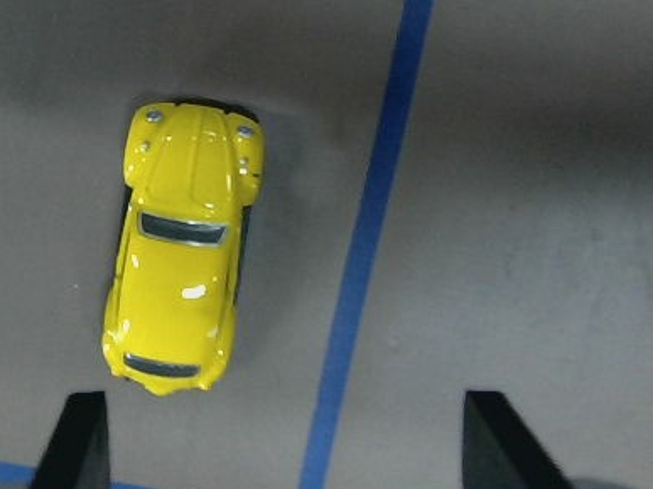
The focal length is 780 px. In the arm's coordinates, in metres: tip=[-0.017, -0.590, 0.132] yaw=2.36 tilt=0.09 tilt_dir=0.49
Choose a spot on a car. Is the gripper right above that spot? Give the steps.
Car: at (194, 152)
Where the gripper would land: (273, 224)
Offset right in the image ≈ -0.026 m
Offset up in the image ≈ 0.033 m
Image right, in the arm's axes = (cos(yaw), sin(yaw)) = (cos(2.36), sin(2.36)) = (-0.710, 0.704)
Image up, in the arm's axes = (-sin(yaw), cos(yaw)) = (-0.704, -0.710)
Move = offset right × image right + offset up × image up = -0.026 × (-0.710, 0.704) + 0.033 × (-0.704, -0.710) = (-0.005, -0.042) m
Goal = tip + move = (-0.017, -0.590) + (-0.005, -0.042) = (-0.022, -0.632) m
Length of the move = √((-0.005)² + (-0.042)²) = 0.042 m
Lined up (within 0.02 m)? 0.042 ≥ 0.02, so no
